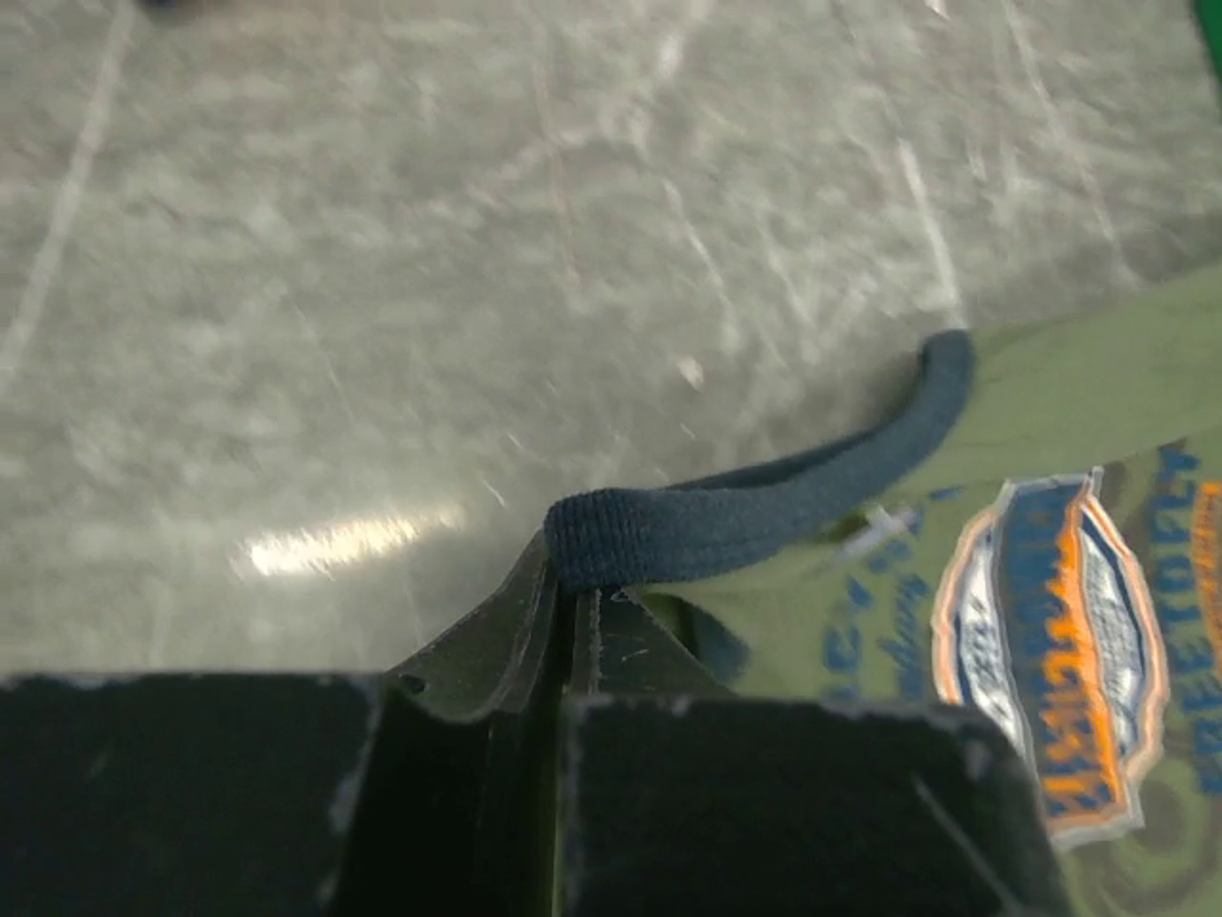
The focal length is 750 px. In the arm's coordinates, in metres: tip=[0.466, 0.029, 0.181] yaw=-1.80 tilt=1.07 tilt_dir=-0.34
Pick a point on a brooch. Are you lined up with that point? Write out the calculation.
Brooch: pixel (879, 520)
Going straight down, the gripper lands at: (578, 552)
Offset right in the image ≈ 0.154 m
Offset up in the image ≈ 0.026 m
Image right, in the arm's axes = (cos(yaw), sin(yaw)) = (cos(-1.80), sin(-1.80)) = (-0.227, -0.974)
Image up, in the arm's axes = (-sin(yaw), cos(yaw)) = (0.974, -0.227)
Move = offset right · image right + offset up · image up = 0.154 · (-0.227, -0.974) + 0.026 · (0.974, -0.227) = (-0.010, -0.156) m
Target = tip + move = (0.466, 0.029) + (-0.010, -0.156) = (0.456, -0.127) m
Distance to move = √((-0.010)² + (-0.156)²) = 0.156 m
Lined up (within 0.02 m)? 0.156 ≥ 0.02, so no
